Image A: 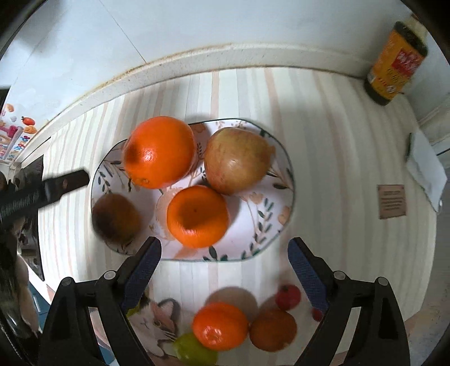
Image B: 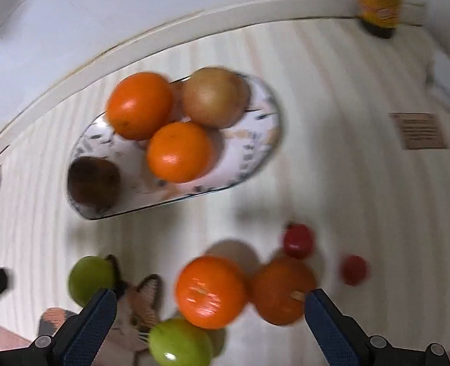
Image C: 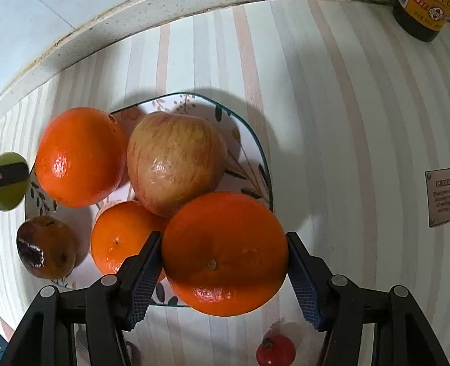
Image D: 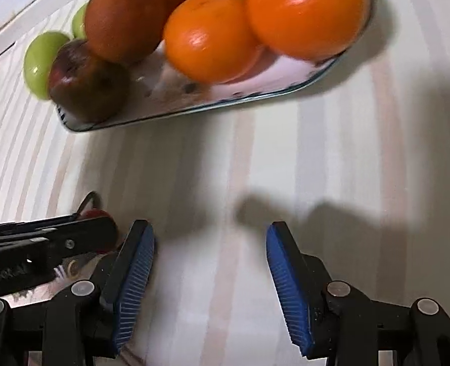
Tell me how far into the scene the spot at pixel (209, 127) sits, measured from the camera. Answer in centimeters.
Around 20.1cm

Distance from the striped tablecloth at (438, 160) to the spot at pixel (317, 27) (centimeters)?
Around 8.9cm

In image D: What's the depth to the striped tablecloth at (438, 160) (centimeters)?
Around 13.2cm

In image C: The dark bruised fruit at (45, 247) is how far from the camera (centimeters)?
Around 13.9cm

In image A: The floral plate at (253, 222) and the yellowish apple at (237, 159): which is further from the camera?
The floral plate

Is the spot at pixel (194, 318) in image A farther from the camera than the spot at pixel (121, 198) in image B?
No

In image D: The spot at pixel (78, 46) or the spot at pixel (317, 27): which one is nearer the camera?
The spot at pixel (317, 27)

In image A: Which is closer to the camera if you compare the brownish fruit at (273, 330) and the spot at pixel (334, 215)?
The brownish fruit at (273, 330)

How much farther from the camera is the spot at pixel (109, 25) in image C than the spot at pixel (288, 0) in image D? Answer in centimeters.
7.4cm

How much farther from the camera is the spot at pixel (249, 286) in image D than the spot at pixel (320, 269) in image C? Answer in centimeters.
7.9cm

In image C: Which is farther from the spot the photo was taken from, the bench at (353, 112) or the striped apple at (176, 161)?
The bench

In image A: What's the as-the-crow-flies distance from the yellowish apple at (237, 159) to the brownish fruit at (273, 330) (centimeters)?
Around 17.3cm

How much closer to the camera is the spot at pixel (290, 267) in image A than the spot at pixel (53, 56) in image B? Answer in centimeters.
13.0cm

